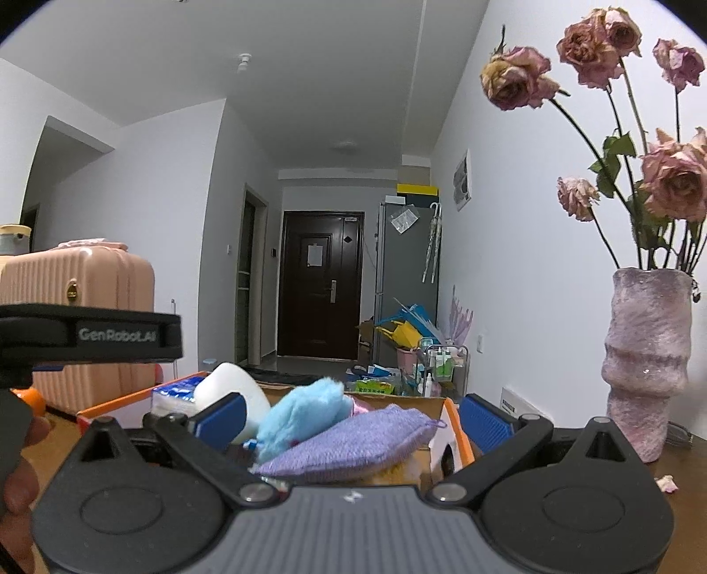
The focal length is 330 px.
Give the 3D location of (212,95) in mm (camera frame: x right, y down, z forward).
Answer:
(-1305, -2047, 2290)

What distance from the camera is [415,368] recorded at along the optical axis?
226.2 cm

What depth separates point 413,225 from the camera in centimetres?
285.1

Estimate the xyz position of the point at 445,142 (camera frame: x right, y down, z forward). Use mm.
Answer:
(796, -1543, 2517)

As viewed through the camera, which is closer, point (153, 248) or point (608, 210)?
point (608, 210)

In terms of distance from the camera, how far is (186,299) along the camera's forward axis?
2510 millimetres

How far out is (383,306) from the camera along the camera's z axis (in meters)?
2.903

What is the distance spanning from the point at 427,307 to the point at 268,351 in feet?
8.352

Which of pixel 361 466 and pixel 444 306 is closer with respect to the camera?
pixel 361 466

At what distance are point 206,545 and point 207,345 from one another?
2.988 meters

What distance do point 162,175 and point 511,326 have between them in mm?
3009

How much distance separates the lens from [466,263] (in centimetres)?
200.1

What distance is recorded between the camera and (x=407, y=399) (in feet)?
1.248

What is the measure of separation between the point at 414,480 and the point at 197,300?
8.734ft

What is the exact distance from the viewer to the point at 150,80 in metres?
1.849

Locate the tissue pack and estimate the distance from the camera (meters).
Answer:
(174, 398), 0.237 meters

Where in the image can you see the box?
(455, 435)

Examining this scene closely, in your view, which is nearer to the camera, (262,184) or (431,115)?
(431,115)

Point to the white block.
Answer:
[229,388]

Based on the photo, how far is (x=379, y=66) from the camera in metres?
2.000
